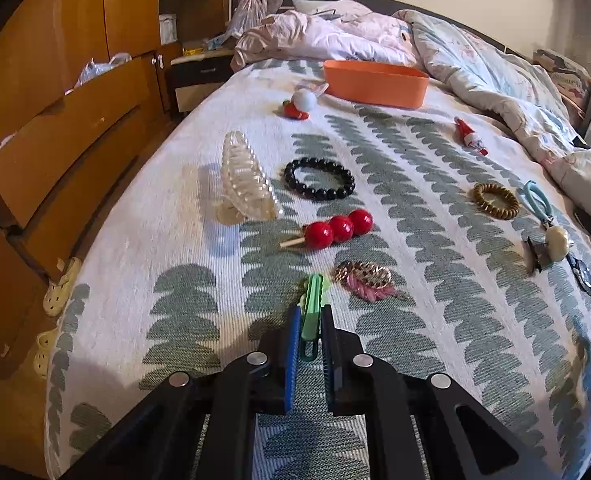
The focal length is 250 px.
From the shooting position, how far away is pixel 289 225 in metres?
0.187

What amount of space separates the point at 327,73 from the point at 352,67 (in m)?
0.129

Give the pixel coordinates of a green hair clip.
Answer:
(313, 304)

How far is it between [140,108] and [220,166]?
1.021 meters

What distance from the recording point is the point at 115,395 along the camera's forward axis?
0.091 m

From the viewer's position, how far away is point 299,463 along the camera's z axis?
0.261ft

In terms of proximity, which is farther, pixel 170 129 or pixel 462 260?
pixel 170 129

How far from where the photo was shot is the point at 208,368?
113mm

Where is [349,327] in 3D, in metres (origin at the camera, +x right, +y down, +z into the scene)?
(0.030, 0.049, 0.134)

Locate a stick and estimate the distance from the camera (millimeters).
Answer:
(338, 227), 168 millimeters

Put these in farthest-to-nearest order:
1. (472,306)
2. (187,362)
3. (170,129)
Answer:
(170,129), (472,306), (187,362)

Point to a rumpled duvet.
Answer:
[489,64]

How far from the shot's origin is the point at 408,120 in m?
0.323

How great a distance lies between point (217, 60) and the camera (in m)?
1.095

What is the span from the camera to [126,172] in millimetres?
987

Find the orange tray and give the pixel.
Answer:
(375, 83)

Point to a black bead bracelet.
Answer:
(319,178)

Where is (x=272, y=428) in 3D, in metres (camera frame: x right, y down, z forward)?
(-0.012, 0.087, 0.093)

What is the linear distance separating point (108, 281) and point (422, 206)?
27.4 cm

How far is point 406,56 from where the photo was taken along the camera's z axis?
72.0 cm

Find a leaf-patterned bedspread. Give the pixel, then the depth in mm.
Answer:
(428,227), 192 mm

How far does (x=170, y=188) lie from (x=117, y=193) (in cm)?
95.1

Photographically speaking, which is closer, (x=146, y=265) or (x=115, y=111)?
(x=146, y=265)
